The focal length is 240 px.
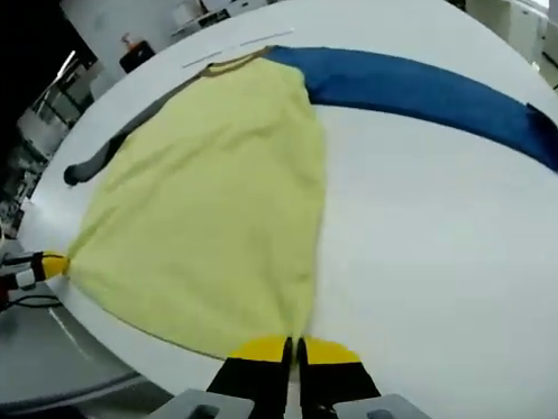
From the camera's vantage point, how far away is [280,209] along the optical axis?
0.539ft

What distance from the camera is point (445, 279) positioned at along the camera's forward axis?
0.360 feet

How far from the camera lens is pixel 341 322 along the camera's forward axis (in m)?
0.120

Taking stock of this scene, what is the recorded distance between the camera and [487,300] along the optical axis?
0.301 ft

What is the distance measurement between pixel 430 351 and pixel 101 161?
21.95 inches

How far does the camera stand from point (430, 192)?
13.9 centimetres

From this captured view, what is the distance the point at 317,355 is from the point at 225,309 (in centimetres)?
7.4

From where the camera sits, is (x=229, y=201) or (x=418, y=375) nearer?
(x=418, y=375)

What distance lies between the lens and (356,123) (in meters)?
0.193

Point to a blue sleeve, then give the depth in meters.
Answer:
(429, 94), 0.181 meters

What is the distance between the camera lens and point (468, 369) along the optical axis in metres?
0.077

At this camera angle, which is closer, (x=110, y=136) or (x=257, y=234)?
(x=257, y=234)

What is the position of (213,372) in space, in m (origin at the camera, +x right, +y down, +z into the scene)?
(-0.045, 0.107, 0.127)

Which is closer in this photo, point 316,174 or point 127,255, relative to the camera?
point 316,174

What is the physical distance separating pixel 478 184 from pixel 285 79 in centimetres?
23.3

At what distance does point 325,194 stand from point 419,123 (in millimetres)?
110

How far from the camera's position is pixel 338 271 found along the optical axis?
136 millimetres

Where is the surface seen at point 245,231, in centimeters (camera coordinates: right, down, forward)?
(-2.3, 1.6, 16.4)
